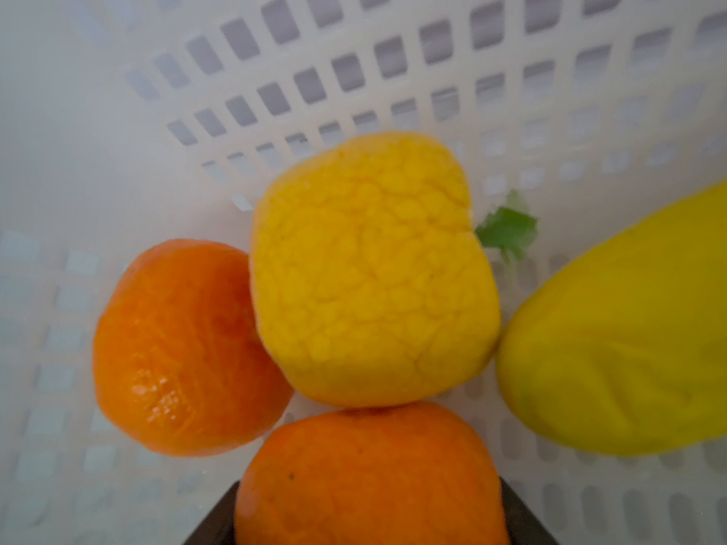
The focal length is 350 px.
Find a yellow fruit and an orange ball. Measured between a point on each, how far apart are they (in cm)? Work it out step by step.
Yellow fruit: at (374, 272), depth ~ 6.5 cm
Orange ball: at (371, 511), depth ~ 6.4 cm
Offset in the image plane ~ 4.2 cm
Depth offset = 6.5 - 6.4 = 0.1 cm
Straight-line distance = sqrt(offset in the image plane**2 + depth offset**2) = sqrt(4.2**2 + 0.1**2) = 4.2 cm
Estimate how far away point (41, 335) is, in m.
0.092
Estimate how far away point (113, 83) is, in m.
0.088
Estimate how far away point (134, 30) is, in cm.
7.8
